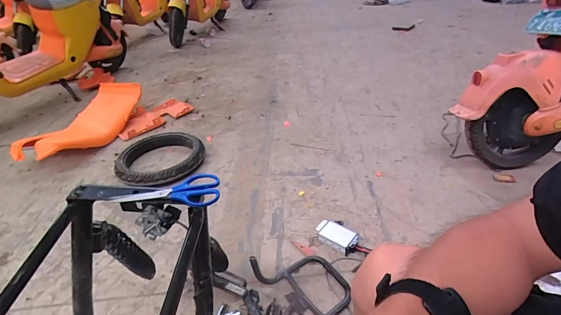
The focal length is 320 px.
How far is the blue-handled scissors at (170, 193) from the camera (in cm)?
51.0
